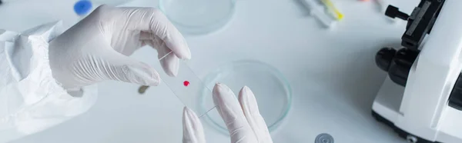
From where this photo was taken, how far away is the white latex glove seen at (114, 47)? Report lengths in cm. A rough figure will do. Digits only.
78
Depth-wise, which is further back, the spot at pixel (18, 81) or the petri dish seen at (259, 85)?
petri dish seen at (259, 85)
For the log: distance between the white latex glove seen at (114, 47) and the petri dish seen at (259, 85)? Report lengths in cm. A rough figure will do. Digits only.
17
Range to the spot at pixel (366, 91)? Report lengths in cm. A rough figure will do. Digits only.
81
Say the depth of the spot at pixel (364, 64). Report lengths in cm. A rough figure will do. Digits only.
83
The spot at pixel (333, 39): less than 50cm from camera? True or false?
false
